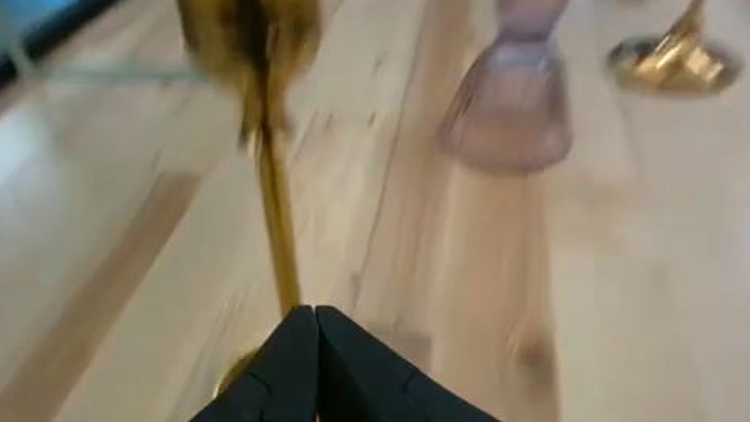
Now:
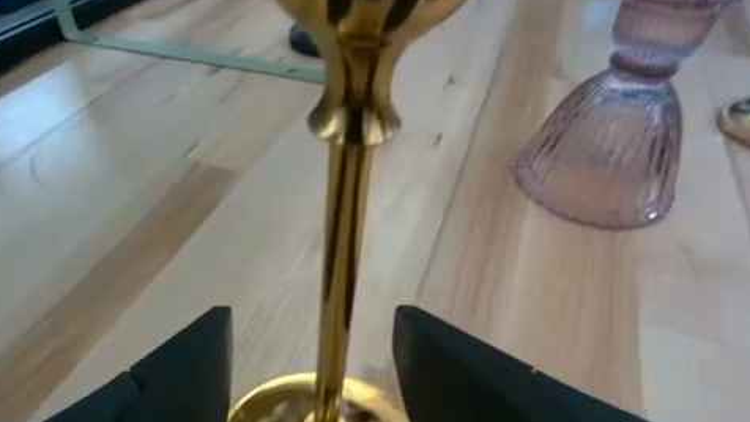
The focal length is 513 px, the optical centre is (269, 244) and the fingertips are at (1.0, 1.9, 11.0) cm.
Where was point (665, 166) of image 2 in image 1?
[557, 114]
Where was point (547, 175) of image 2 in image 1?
[464, 137]
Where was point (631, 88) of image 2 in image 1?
[519, 53]
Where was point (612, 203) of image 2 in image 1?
[519, 153]
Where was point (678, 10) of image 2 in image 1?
out of view
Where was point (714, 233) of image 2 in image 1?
[607, 162]
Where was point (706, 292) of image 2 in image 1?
[601, 214]
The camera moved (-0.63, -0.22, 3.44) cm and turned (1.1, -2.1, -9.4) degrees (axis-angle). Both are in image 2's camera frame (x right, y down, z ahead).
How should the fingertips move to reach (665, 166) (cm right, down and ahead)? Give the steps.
In image 1: (557, 114)
Lens distortion: small
Without the rotation = (557, 114) rotated by (-1.1, 2.1, 9.4) degrees = (598, 173)
Disparity in x = 598 - 665 = -67 px
Pixels from centre = 598 - 269 = 329 px
Depth = (focal length * move right - pixels from centre * move ahead) / disparity = (513 * (-0.63) - 329 * 3.44) / (-67) = (-323.19 - 1131.76) / (-67) = -1454.95 / (-67) = 21.7 cm
Right of the camera ≈ 17.1 cm
Down from the camera ≈ -3.3 cm
Offset = (right, down, depth) - fingertips = (17.1, -3.3, 21.7) - (1.0, 1.9, 11.0) = (16.1, -5.2, 10.7) cm
Would the fingertips close on that exact spot? no
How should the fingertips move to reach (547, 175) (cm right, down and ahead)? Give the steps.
In image 1: (464, 137)
Lens distortion: small
Without the rotation = (464, 137) rotated by (-1.1, 2.1, 9.4) degrees = (499, 181)
Disparity in x = 499 - 547 = -48 px
Pixels from centre = 499 - 269 = 230 px
Depth = (focal length * move right - pixels from centre * move ahead) / disparity = (513 * (-0.63) - 230 * 3.44) / (-48) = (-323.19 - 791.2) / (-48) = -1114.39 / (-48) = 23.2 cm
Right of the camera ≈ 12.8 cm
Down from the camera ≈ -3.1 cm
Offset = (right, down, depth) - fingertips = (12.8, -3.1, 23.2) - (1.0, 1.9, 11.0) = (11.8, -5.0, 12.2) cm
Would the fingertips close on that exact spot? no
